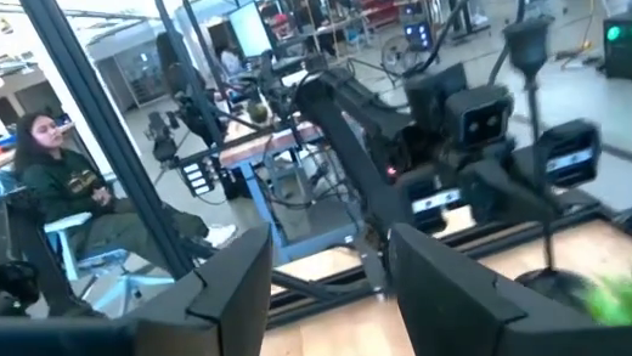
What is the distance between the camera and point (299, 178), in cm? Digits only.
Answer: 287.1
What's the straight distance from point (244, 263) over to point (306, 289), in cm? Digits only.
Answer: 67.0
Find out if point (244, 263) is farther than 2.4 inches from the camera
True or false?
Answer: True.
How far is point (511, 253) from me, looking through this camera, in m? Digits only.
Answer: 0.718
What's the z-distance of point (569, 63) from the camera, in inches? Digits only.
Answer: 153.3
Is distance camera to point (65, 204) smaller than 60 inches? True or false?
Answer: False.
